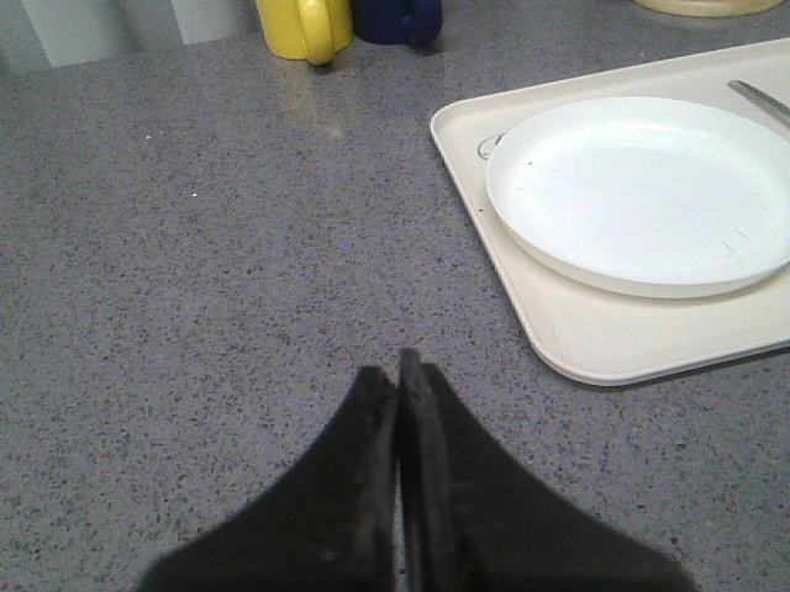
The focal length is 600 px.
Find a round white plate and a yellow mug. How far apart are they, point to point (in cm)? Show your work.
Round white plate: pixel (643, 196), depth: about 37.1 cm
Yellow mug: pixel (303, 30), depth: about 52.8 cm
Difference in the image plane: about 28.3 cm
Depth difference = 52.8 - 37.1 = 15.7 cm
Total distance = sqrt(difference in the image plane^2 + depth difference^2) = sqrt(28.3^2 + 15.7^2) = 32.4 cm
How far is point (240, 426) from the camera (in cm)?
28.3
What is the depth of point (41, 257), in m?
0.392
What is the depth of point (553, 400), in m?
0.277
